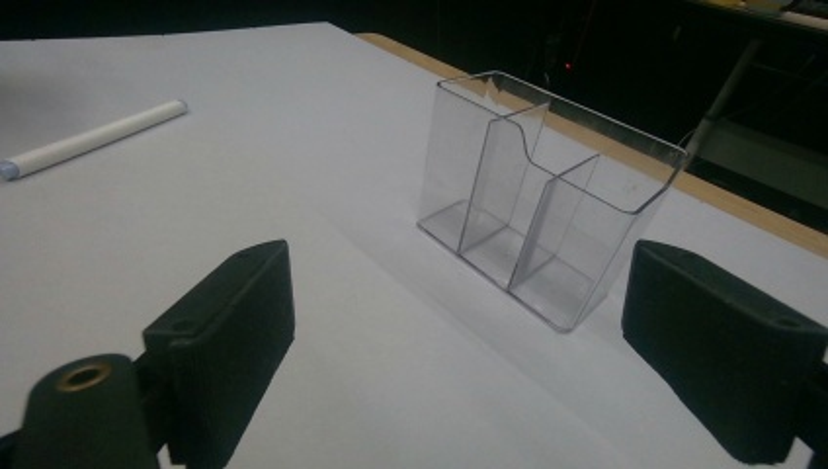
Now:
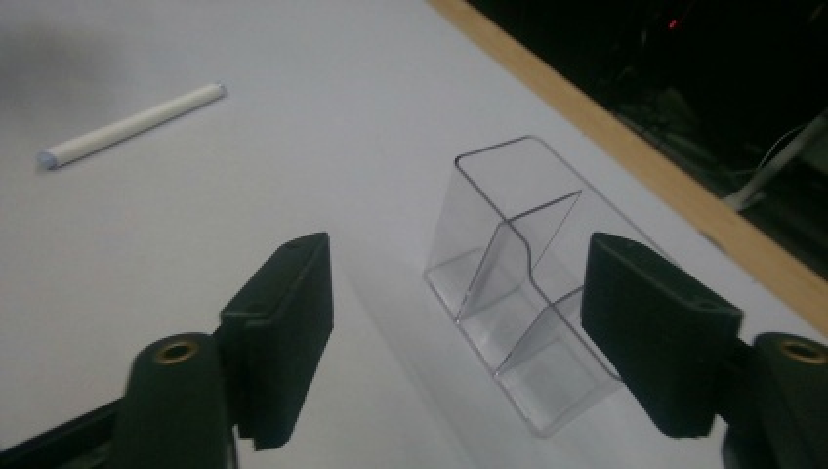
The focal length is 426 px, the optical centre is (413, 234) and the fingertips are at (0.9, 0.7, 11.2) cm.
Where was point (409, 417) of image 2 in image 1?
[436, 335]
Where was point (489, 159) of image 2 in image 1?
[465, 85]
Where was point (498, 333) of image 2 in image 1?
[501, 259]
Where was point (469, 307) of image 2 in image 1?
[467, 243]
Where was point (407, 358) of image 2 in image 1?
[420, 290]
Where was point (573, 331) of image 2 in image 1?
[585, 194]
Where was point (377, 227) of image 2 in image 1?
[361, 198]
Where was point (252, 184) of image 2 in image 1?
[229, 176]
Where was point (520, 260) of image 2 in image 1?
[515, 150]
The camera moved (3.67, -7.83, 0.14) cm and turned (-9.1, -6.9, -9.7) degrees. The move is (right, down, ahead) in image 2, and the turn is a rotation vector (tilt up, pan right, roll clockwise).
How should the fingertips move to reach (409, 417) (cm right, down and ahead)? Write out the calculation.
Same point in image 1: (436, 335)
Lens distortion: small
With the camera's turn undone = (436, 335) rotated by (9.1, 6.9, 9.7) degrees = (475, 273)
Shift in y = 273 - 417 = -144 px
Pixels from centre = 273 - 234 = 39 px
Depth = (focal length * move down - pixels from centre * move ahead) / shift = (426 * (-7.83) - 39 * 0.14) / (-144) = (-3335.58 - 5.46) / (-144) = -3341.04 / (-144) = 23.2 cm
Right of the camera = (x - centre x) * depth / focal length = (409 - 413) * 23.2 / 426 = -0.2 cm
Down from the camera = (y - centre y) * depth / focal length = (417 - 234) * 23.2 / 426 = 10.0 cm
Offset = (right, down, depth) - fingertips = (-0.2, 10.0, 23.2) - (0.9, 0.7, 11.2) = (-1.1, 9.3, 12.0) cm
Between the fingers? no
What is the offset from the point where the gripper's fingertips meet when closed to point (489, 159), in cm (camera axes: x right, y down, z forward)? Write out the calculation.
Same point in image 1: (465, 85)
Lens distortion: small
With the camera's turn undone = (465, 85) rotated by (9.1, 6.9, 9.7) degrees = (557, 16)
Shift in y = 16 - 159 = -143 px
Pixels from centre = 16 - 234 = -218 px
Depth = (focal length * move down - pixels from centre * move ahead) / shift = (426 * (-7.83) - (-218) * 0.14) / (-143) = (-3335.58 - (-30.52)) / (-143) = -3305.06 / (-143) = 23.1 cm
Right of the camera = (x - centre x) * depth / focal length = (489 - 413) * 23.1 / 426 = 4.1 cm
Down from the camera = (y - centre y) * depth / focal length = (159 - 234) * 23.1 / 426 = -4.1 cm
Offset = (right, down, depth) - fingertips = (4.1, -4.1, 23.1) - (0.9, 0.7, 11.2) = (3.2, -4.8, 11.9) cm
Between the fingers? no
